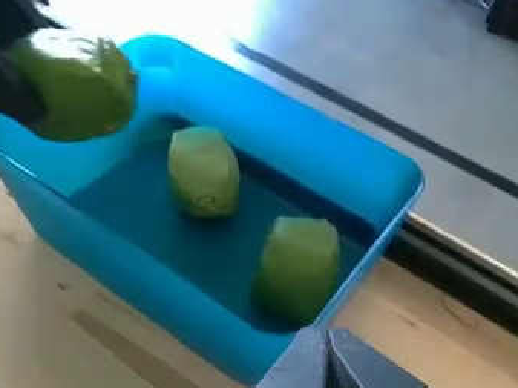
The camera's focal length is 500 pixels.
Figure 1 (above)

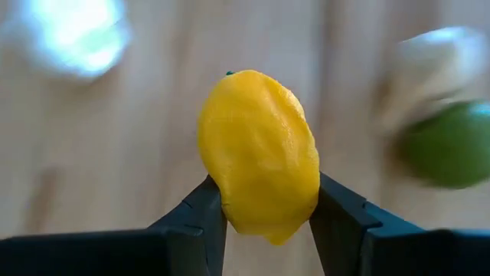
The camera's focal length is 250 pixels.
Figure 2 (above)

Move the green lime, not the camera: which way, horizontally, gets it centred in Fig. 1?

right

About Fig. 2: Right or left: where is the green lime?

right

